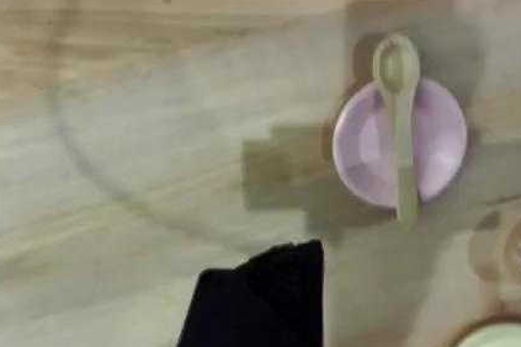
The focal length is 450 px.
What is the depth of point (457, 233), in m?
0.301
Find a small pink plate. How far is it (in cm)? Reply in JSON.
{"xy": [365, 153], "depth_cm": 27.0}
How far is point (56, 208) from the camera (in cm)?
27.6
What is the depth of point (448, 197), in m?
0.291
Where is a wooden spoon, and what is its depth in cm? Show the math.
Position in the image: (399, 121)
Edge pixels: (396, 33), (396, 213)
Size in the image = 213 − 33 = 180 px
Actual size ≈ 10.3 cm
Distance = focal length × actual size ÷ size in the image = 450 × 10.3 ÷ 180 = 25.8 cm
